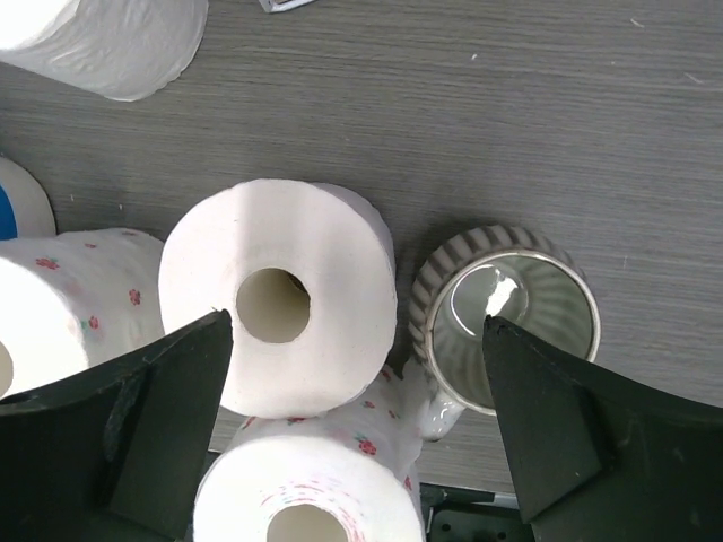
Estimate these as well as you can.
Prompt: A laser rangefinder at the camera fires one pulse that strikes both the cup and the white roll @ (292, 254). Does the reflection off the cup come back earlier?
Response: No.

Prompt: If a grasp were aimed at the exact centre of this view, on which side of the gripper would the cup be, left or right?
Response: Right.

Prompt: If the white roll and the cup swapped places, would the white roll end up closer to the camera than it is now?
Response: No.

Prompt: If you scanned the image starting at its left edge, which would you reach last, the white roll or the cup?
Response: The cup.

